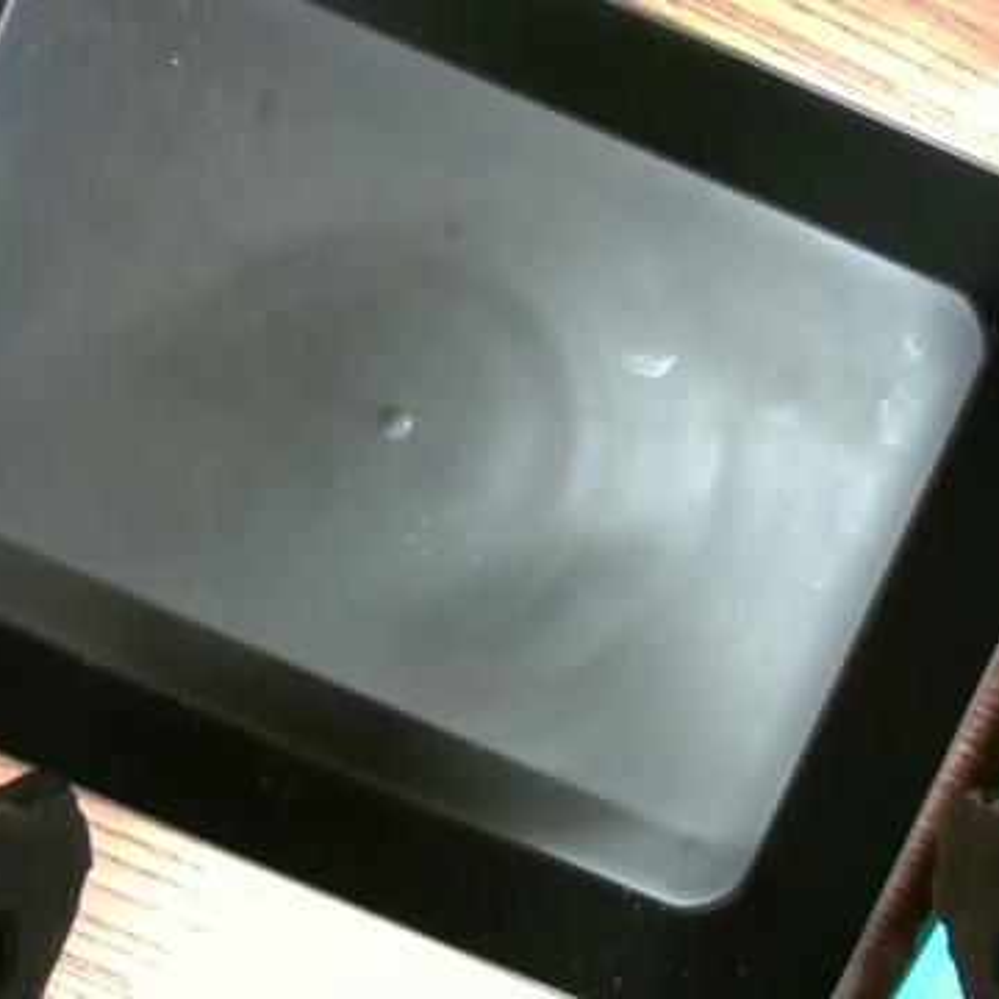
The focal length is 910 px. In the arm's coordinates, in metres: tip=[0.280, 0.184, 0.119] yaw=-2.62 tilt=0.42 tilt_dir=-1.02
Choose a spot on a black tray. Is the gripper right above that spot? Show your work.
Black tray: at (273, 753)
Where the gripper would land: (515, 619)
Error right in the image ≈ -0.060 m
Error up in the image ≈ -0.035 m
Image right, in the arm's axes = (cos(yaw), sin(yaw)) = (cos(-2.62), sin(-2.62)) = (-0.867, -0.498)
Image up, in the arm's axes = (-sin(yaw), cos(yaw)) = (0.498, -0.867)
Move = error right * image right + error up * image up = -0.060 * (-0.867, -0.498) + (-0.035) * (0.498, -0.867) = (0.035, 0.060) m
Target = tip + move = (0.280, 0.184) + (0.035, 0.060) = (0.315, 0.244) m
Length of the move = sqrt(0.035^2 + 0.060^2) = 0.069 m
Lined up (within 0.02 m)? 0.069 >= 0.02, so no
